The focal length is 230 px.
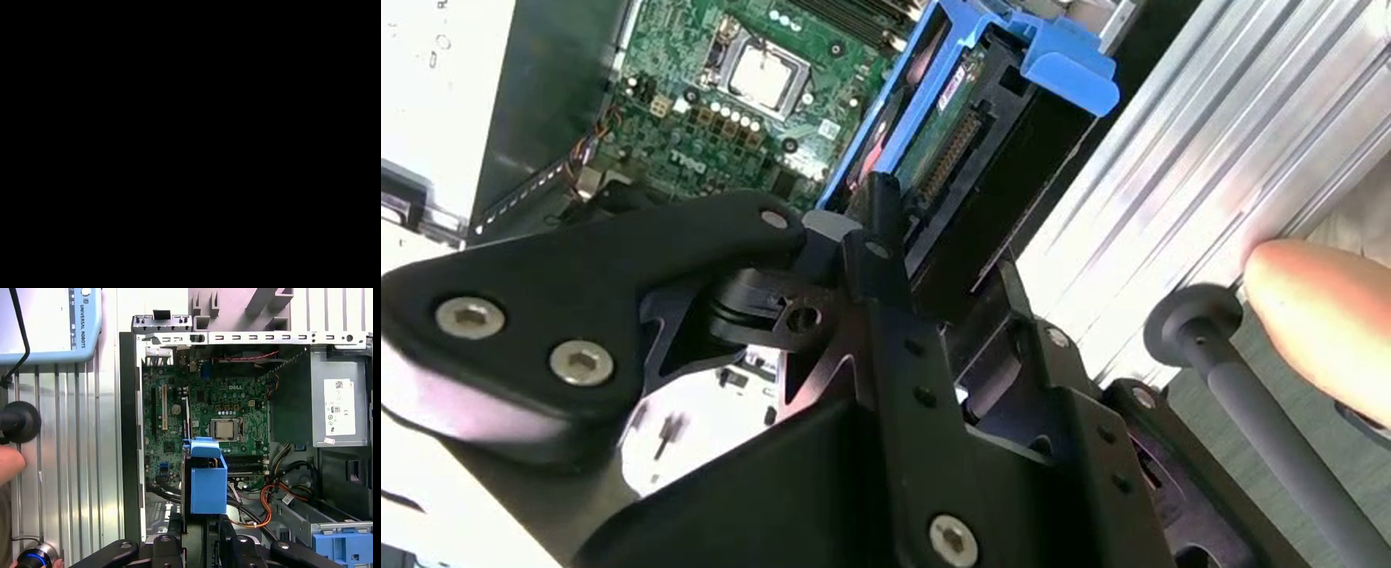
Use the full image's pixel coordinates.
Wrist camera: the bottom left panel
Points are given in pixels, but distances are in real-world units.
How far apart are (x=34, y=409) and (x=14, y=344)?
0.12 metres

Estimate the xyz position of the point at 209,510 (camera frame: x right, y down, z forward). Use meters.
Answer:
(0.013, 0.044, 0.127)

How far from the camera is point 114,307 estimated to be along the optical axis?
0.46 m

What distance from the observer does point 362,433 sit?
1.042 ft

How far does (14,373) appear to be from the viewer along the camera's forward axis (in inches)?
17.93

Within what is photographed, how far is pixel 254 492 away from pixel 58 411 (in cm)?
42.5

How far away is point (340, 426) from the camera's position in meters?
0.32

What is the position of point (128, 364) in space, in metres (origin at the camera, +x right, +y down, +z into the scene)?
(-0.073, -0.084, 0.292)

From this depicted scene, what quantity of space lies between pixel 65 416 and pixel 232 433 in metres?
0.33

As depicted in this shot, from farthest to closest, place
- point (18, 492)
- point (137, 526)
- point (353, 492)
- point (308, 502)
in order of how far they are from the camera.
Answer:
point (18, 492)
point (308, 502)
point (353, 492)
point (137, 526)

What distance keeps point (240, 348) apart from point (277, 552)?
26.5 cm

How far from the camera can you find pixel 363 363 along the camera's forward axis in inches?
12.51

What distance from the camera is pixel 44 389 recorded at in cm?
45.7

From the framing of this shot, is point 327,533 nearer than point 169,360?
Yes

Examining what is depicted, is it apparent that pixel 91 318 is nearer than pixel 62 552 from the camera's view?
Yes

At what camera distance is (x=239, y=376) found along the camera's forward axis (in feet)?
1.30

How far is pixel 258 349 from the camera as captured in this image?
0.31 meters

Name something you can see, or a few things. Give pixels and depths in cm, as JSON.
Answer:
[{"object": "blue carrier", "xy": [208, 483], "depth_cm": 12.6}, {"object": "motherboard", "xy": [233, 413], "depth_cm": 44.6}]
